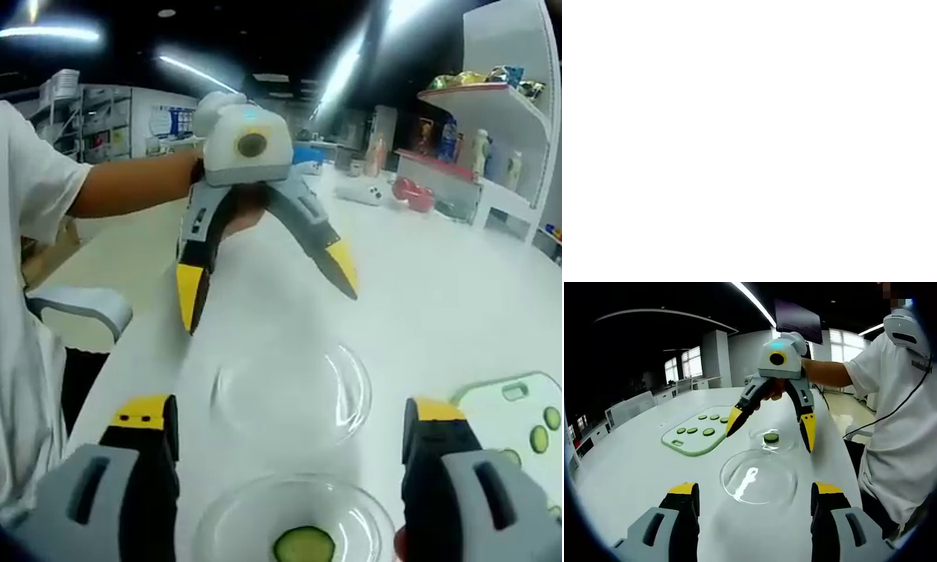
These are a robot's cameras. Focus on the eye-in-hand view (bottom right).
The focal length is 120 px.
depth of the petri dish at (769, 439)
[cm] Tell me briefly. Close to 24.8 cm.
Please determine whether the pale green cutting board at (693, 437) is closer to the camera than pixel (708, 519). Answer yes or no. no
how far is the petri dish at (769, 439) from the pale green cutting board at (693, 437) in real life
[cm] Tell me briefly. approx 18.5 cm
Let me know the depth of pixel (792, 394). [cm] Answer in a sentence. Pixel (792, 394) sits about 20.3 cm away.
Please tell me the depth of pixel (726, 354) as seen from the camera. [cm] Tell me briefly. Maybe 408.8 cm.
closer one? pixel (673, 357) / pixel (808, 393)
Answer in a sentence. Pixel (808, 393) is closest.
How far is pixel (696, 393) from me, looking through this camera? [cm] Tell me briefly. Roughly 97.2 cm from the viewpoint.
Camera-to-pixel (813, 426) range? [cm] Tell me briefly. Maybe 16.1 cm.
